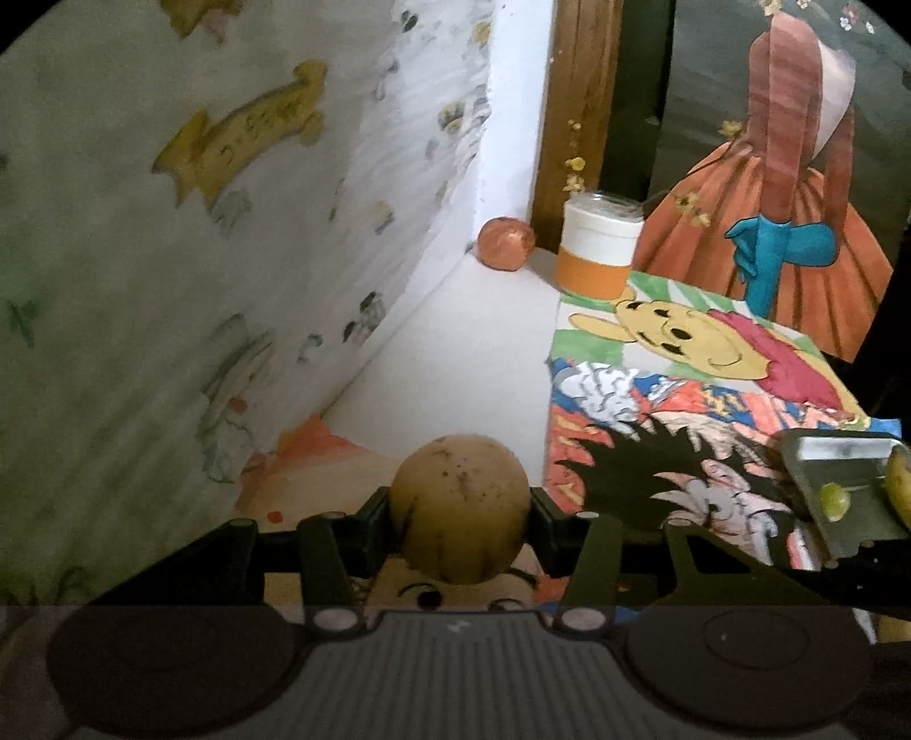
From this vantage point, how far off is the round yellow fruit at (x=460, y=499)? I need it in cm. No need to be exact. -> 13 cm.
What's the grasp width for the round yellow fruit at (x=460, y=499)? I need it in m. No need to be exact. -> 0.05 m.
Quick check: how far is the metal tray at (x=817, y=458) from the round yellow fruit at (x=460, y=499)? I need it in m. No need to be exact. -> 0.30 m.
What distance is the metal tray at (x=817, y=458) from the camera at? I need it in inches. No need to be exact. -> 9 in.
